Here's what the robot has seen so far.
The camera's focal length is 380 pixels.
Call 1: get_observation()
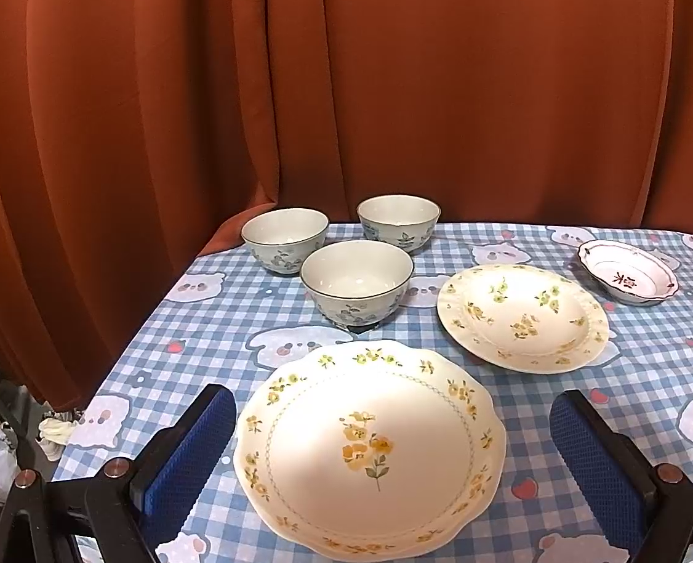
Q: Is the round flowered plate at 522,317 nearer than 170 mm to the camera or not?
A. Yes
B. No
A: B. No
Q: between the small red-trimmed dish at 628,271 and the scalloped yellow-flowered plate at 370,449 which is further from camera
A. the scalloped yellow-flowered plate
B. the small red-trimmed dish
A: B. the small red-trimmed dish
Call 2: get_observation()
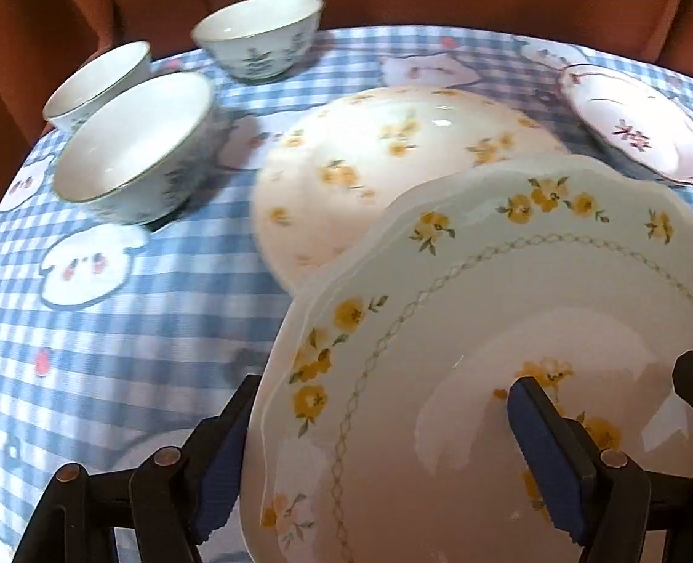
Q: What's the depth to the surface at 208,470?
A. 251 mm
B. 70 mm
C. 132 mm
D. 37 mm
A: B. 70 mm
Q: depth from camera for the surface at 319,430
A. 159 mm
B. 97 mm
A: B. 97 mm
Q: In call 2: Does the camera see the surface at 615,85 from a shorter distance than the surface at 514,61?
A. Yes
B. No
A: A. Yes
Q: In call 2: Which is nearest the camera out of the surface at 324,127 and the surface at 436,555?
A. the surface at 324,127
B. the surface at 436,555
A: B. the surface at 436,555
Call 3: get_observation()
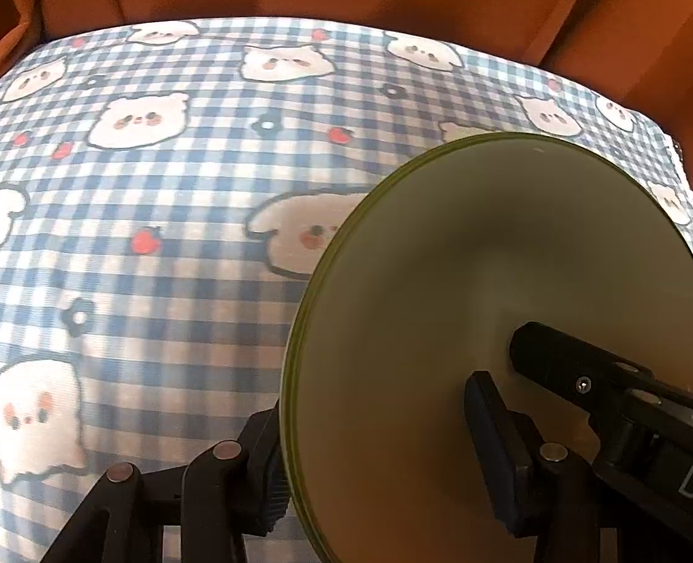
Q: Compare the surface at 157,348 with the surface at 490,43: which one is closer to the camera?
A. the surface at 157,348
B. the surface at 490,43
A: A. the surface at 157,348
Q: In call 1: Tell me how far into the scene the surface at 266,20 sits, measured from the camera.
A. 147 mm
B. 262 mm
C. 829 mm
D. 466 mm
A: D. 466 mm
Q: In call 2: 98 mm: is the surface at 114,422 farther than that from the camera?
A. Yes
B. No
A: A. Yes
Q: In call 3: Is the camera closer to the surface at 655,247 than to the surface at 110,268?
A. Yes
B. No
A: A. Yes
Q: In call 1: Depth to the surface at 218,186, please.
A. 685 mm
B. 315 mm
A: A. 685 mm
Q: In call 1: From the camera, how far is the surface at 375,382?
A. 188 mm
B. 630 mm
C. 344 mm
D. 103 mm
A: C. 344 mm
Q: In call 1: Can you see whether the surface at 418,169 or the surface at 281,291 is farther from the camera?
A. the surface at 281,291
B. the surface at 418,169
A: B. the surface at 418,169
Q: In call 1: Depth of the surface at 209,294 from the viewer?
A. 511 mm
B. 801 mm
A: A. 511 mm
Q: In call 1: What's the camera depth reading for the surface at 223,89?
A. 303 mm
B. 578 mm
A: B. 578 mm
